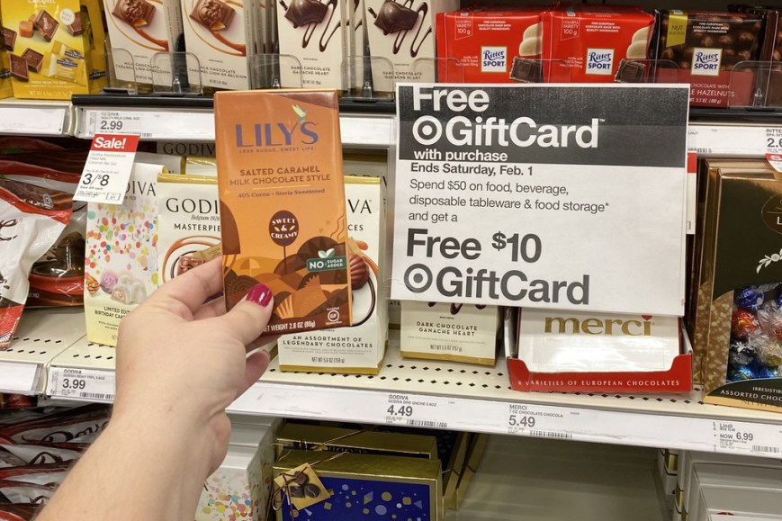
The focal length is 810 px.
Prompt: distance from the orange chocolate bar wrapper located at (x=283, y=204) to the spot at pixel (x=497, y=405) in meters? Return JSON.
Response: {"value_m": 0.261}

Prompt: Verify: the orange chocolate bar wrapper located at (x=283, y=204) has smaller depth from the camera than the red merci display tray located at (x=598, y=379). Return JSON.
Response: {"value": true}

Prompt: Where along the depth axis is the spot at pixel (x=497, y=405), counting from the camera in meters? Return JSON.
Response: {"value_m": 0.684}

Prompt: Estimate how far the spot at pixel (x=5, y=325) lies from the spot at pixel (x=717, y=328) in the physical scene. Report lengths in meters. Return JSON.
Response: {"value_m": 0.654}

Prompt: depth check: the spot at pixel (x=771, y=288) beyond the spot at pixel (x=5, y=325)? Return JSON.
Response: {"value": false}

